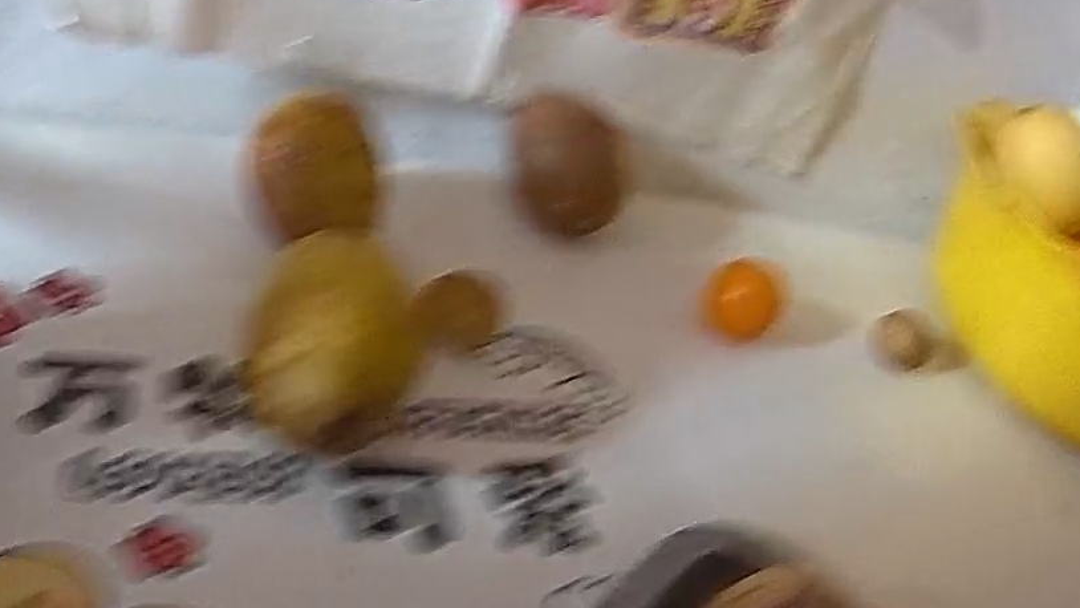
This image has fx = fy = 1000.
Width of the brown round fruit at (565, 148) please. Answer in inches.
Answer: 1.9 in
What is the depth value of the brown round fruit at (565, 148)? Answer in inches.
Answer: 15.9 in
Between the orange fruit at (742, 298) and the brown round fruit at (565, 148), how far is it? Answer in inches.
Answer: 3.8 in
